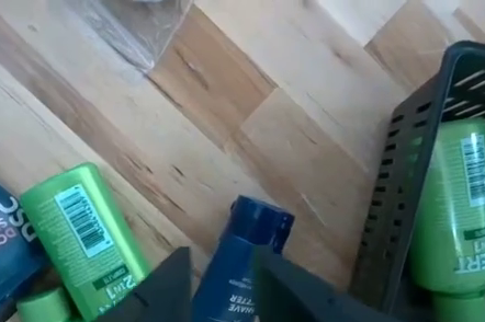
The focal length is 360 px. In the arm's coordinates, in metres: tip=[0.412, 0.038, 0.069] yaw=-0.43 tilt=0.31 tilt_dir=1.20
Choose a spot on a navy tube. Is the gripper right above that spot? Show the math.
Navy tube: at (232, 287)
Going straight down, the gripper lands at: (216, 225)
Gap right in the picture ≈ 0.006 m
Gap up in the picture ≈ -0.025 m
Picture right, in the arm's axes = (cos(yaw), sin(yaw)) = (cos(-0.43), sin(-0.43)) = (0.909, -0.417)
Picture up, in the arm's axes = (-sin(yaw), cos(yaw)) = (0.417, 0.909)
Move = gap right × picture right + gap up × picture up = 0.006 × (0.909, -0.417) + (-0.025) × (0.417, 0.909) = (-0.005, -0.025) m
Target = tip + move = (0.412, 0.038) + (-0.005, -0.025) = (0.407, 0.013) m
Distance to move = √((-0.005)² + (-0.025)²) = 0.025 m
Lined up (within 0.02 m)? 0.025 ≥ 0.02, so no
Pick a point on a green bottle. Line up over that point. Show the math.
Green bottle: at (462, 223)
Going straight down, the gripper lands at: (216, 225)
Gap right in the picture ≈ 0.112 m
Gap up in the picture ≈ 0.003 m
Picture right, in the arm's axes = (cos(yaw), sin(yaw)) = (cos(-0.43), sin(-0.43)) = (0.909, -0.417)
Picture up, in the arm's axes = (-sin(yaw), cos(yaw)) = (0.417, 0.909)
Move = gap right × picture right + gap up × picture up = 0.112 × (0.909, -0.417) + 0.003 × (0.417, 0.909) = (0.103, -0.044) m
Target = tip + move = (0.412, 0.038) + (0.103, -0.044) = (0.515, -0.006) m
Distance to move = √(0.103² + (-0.044)²) = 0.112 m
Lined up before the move (within 0.02 m)? 0.112 ≥ 0.02, so no
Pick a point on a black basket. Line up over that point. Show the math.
Black basket: at (405, 186)
Going straight down, the gripper lands at: (216, 225)
Gap right in the picture ≈ 0.076 m
Gap up in the picture ≈ 0.021 m
Picture right, in the arm's axes = (cos(yaw), sin(yaw)) = (cos(-0.43), sin(-0.43)) = (0.909, -0.417)
Picture up, in the arm's axes = (-sin(yaw), cos(yaw)) = (0.417, 0.909)
Move = gap right × picture right + gap up × picture up = 0.076 × (0.909, -0.417) + 0.021 × (0.417, 0.909) = (0.078, -0.013) m
Target = tip + move = (0.412, 0.038) + (0.078, -0.013) = (0.490, 0.025) m
Distance to move = √(0.078² + (-0.013)²) = 0.079 m
Lined up before the move (within 0.02 m)? 0.079 ≥ 0.02, so no
